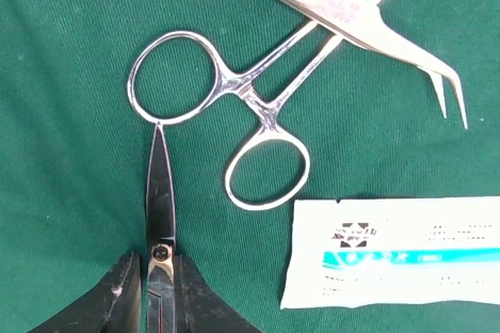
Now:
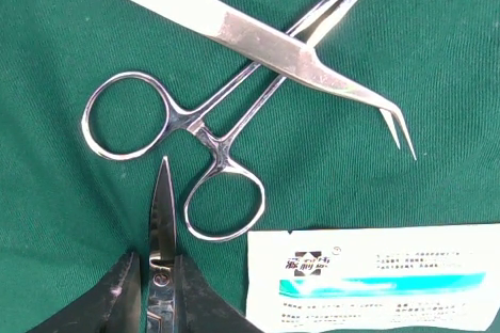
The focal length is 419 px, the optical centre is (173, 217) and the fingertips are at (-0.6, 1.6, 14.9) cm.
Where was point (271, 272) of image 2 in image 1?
[316, 243]
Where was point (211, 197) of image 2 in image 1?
[255, 165]
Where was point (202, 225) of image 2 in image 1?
[244, 194]
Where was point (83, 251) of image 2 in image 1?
[107, 219]
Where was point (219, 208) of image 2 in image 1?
[262, 176]
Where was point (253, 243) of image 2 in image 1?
[299, 213]
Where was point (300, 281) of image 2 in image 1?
[344, 253]
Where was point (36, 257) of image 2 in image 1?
[59, 227]
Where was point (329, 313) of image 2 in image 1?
[372, 286]
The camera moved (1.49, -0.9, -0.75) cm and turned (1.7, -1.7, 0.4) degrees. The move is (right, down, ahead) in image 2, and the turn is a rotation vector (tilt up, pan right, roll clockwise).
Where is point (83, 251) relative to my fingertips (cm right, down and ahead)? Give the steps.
In image 1: (107, 219)
Lens distortion: small
With the camera's turn undone = (107, 219) rotated by (-1.7, 1.7, -0.4) degrees = (120, 232)
Disparity in x = 120 − 83 = 37 px
Pixels from centre = 120 − 173 = -53 px
Depth = (focal length × move right − pixels from centre × move ahead) / disparity = (419 × 1.49 − (-53) × (-0.75)) / 37 = (624.31 − 39.75) / 37 = 584.56 / 37 = 15.8 cm
Right of the camera = (x − centre x) × depth / focal length = (83 − 173) × 15.8 / 419 = -3.4 cm
Down from the camera = (y − centre y) × depth / focal length = (251 − 217) × 15.8 / 419 = 1.3 cm
Offset = (right, down, depth) − fingertips = (-3.4, 1.3, 15.8) − (-0.6, 1.6, 14.9) = (-2.8, -0.3, 0.9) cm
Would closing now pinch that exact spot? maybe
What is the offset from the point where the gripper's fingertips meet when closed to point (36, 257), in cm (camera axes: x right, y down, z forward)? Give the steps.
In image 1: (59, 227)
Lens distortion: small
With the camera's turn undone = (59, 227) rotated by (-1.7, 1.7, -0.4) degrees = (72, 240)
Disparity in x = 72 − 36 = 36 px
Pixels from centre = 72 − 173 = -101 px
Depth = (focal length × move right − pixels from centre × move ahead) / disparity = (419 × 1.49 − (-101) × (-0.75)) / 36 = (624.31 − 75.75) / 36 = 548.56 / 36 = 15.2 cm
Right of the camera = (x − centre x) × depth / focal length = (36 − 173) × 15.2 / 419 = -5.0 cm
Down from the camera = (y − centre y) × depth / focal length = (257 − 217) × 15.2 / 419 = 1.5 cm
Offset = (right, down, depth) − fingertips = (-5.0, 1.5, 15.2) − (-0.6, 1.6, 14.9) = (-4.4, -0.1, 0.3) cm
Would closing now pinch that exact spot? maybe
